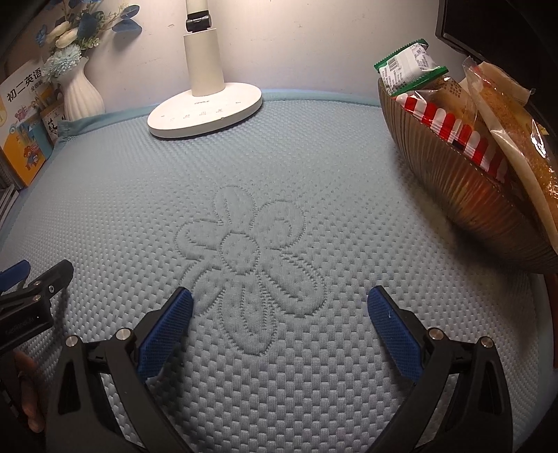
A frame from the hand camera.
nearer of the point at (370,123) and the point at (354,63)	The point at (370,123)
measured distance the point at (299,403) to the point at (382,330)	5.3 cm
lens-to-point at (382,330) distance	8.8 cm
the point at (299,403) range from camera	7.6 cm
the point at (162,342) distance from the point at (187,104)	27.6 cm
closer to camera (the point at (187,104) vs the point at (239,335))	The point at (239,335)
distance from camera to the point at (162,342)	7.0 cm
